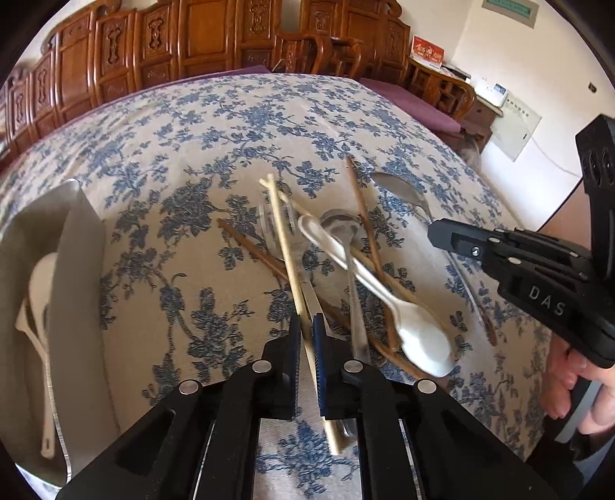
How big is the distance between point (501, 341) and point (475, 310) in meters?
0.04

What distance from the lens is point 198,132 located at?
0.24 metres

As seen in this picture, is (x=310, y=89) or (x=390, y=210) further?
(x=310, y=89)

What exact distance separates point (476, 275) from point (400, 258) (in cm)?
8.9

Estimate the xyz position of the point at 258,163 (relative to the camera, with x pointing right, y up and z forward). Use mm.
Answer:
(-49, 98, 218)

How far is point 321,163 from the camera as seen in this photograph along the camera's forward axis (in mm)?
234

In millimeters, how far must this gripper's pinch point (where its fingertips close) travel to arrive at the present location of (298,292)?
18

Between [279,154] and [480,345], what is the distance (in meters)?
0.26

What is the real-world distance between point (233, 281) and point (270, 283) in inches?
0.95

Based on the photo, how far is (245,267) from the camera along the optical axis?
15.4 centimetres

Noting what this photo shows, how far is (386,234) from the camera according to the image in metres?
0.19

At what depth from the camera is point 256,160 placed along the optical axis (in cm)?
22.1

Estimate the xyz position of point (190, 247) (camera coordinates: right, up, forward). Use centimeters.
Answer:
(-8.4, 1.1, 15.5)

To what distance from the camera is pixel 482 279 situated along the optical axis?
18.4 cm

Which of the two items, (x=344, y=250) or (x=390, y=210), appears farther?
(x=390, y=210)

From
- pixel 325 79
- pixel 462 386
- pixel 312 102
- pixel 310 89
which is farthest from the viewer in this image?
pixel 325 79

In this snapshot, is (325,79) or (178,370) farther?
(325,79)

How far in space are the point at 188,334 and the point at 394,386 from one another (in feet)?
0.38

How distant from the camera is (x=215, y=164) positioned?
210 millimetres

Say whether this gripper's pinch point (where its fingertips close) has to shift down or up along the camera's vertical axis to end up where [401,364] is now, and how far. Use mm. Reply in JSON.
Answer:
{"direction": "down", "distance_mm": 29}

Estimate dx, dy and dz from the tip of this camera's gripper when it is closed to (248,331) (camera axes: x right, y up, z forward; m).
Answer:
(-0.034, -0.006, 0.001)

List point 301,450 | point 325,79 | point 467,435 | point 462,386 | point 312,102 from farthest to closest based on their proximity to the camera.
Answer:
point 325,79 → point 312,102 → point 462,386 → point 301,450 → point 467,435

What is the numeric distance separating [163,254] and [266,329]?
0.09 meters

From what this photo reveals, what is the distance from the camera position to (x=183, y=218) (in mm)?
167

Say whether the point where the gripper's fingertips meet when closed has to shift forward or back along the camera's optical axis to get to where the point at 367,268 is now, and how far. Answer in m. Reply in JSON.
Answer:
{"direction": "forward", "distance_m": 0.036}

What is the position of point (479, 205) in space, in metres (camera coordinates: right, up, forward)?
(0.237, 0.077, 0.256)

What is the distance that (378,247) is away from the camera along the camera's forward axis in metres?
0.18
